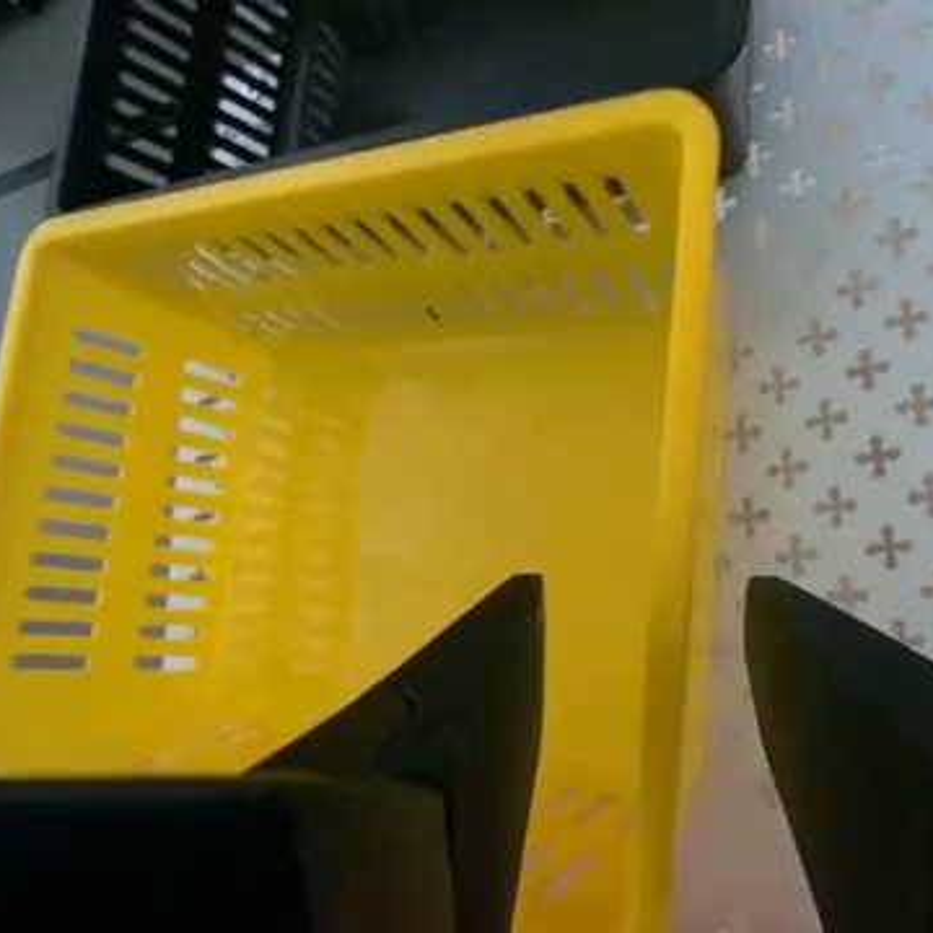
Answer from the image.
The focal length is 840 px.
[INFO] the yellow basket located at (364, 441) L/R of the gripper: Left
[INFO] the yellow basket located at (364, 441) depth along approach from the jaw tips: 0.093 meters
